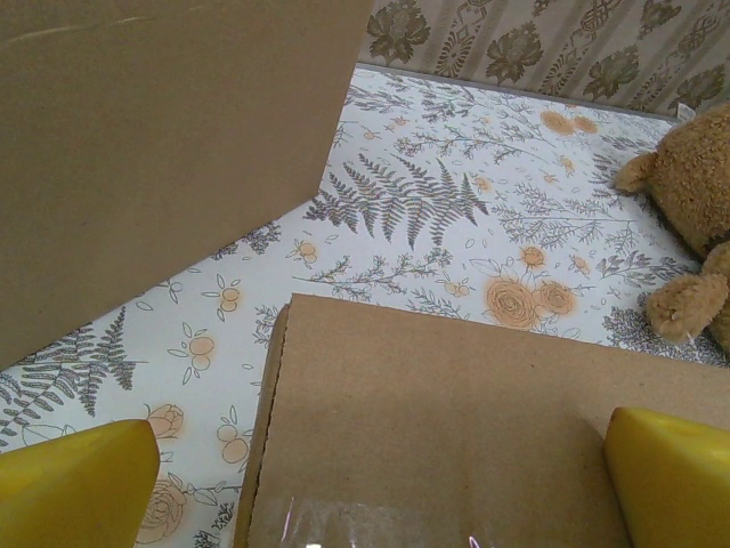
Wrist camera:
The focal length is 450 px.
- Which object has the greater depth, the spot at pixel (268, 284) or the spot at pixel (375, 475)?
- the spot at pixel (268, 284)
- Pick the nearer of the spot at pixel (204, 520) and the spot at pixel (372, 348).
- the spot at pixel (372, 348)
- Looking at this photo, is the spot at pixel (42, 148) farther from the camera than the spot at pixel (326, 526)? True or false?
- true
